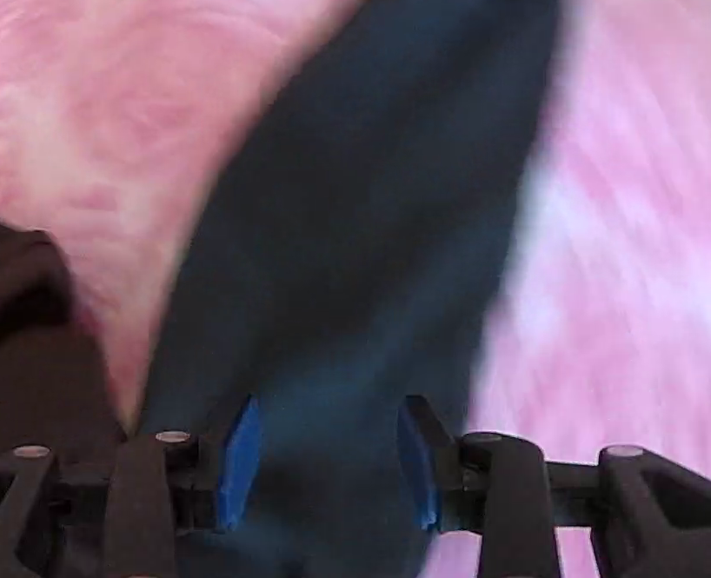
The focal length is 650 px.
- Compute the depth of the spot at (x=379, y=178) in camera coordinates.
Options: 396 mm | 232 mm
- 232 mm
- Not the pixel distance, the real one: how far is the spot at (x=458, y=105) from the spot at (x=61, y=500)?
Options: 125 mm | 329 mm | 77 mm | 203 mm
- 203 mm
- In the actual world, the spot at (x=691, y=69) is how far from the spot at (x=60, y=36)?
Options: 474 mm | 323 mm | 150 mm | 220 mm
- 323 mm
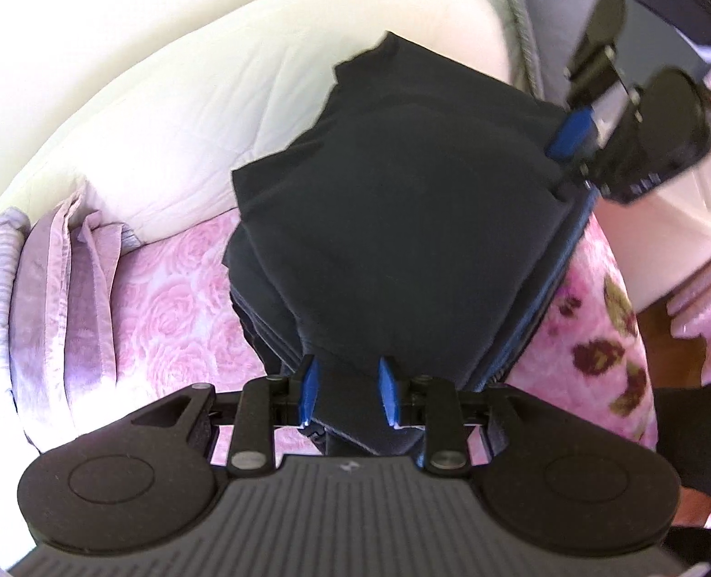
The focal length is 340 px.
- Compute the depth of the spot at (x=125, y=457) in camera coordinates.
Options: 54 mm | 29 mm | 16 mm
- 54 mm
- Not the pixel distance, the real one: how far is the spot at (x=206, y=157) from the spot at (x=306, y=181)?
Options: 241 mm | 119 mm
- 241 mm
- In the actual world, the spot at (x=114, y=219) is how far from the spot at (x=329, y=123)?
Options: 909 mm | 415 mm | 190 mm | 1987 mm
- 415 mm
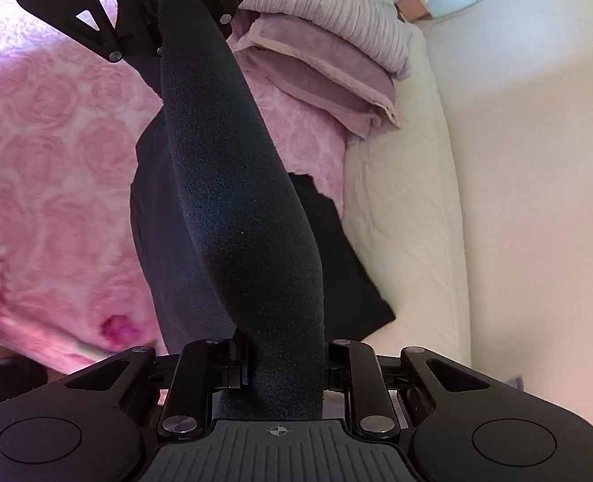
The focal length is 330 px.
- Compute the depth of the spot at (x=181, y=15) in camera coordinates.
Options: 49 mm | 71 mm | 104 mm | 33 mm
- 104 mm
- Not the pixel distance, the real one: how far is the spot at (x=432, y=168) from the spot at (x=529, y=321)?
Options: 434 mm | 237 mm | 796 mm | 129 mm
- 434 mm
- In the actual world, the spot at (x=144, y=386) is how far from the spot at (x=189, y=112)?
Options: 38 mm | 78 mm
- 78 mm
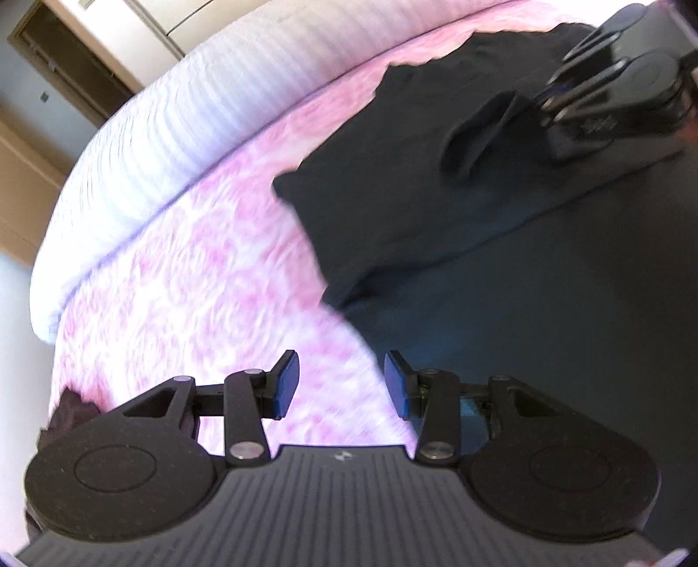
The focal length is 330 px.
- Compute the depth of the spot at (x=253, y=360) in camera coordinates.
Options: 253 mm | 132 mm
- 253 mm
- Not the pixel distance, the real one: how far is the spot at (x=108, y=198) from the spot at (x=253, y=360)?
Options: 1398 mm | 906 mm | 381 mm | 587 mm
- 381 mm
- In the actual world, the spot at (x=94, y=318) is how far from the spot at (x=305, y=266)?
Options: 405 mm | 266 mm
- 405 mm
